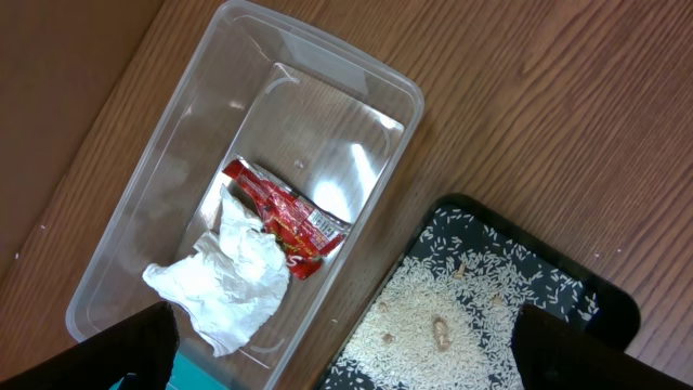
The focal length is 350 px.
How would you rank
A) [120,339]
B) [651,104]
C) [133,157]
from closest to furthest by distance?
[120,339], [651,104], [133,157]

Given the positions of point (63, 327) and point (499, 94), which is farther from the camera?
point (63, 327)

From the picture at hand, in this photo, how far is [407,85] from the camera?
24.8 cm

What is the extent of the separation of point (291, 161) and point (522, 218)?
0.759 ft

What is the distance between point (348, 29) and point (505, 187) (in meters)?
0.222

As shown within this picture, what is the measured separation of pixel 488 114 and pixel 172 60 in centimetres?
34.8

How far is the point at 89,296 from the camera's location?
11.79 inches

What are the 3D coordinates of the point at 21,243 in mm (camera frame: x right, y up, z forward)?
(-393, -60, 424)

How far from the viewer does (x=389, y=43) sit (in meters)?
0.353

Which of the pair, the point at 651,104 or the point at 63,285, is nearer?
the point at 651,104

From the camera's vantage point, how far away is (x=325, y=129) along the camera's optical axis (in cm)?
36.2

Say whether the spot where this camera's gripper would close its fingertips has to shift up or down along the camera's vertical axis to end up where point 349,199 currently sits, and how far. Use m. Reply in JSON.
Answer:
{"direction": "up", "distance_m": 0.029}

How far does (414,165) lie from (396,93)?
92 millimetres

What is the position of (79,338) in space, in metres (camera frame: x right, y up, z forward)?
(-0.222, -0.122, 0.293)

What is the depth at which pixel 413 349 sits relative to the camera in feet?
1.106

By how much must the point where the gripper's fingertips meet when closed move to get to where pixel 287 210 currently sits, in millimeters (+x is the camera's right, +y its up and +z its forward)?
(-54, 18, 247)

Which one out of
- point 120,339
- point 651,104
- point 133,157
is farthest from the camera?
point 133,157

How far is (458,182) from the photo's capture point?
337 mm

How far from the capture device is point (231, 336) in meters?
0.358

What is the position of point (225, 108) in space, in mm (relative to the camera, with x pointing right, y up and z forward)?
(-116, 84, 348)

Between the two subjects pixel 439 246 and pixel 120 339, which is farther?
pixel 439 246

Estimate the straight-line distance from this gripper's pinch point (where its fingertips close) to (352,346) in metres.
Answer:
0.279

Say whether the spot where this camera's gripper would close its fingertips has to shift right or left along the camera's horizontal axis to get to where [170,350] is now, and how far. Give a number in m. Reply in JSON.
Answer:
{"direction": "left", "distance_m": 0.046}

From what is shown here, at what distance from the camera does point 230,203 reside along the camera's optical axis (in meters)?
0.346

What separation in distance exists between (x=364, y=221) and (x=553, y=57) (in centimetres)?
23.9

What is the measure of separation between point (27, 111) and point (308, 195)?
291mm

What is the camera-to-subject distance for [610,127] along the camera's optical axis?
31.5 centimetres
